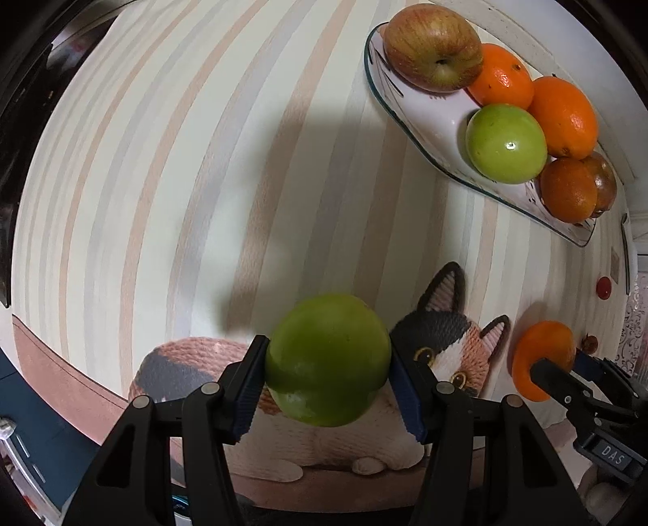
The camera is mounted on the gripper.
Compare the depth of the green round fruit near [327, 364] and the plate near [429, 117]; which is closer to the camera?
green round fruit
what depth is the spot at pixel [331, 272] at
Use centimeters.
13.8
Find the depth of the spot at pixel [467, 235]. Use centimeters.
14.7
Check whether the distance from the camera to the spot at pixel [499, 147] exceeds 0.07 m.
yes
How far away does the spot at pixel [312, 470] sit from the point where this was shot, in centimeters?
14.3
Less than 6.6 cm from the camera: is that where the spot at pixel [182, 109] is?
no
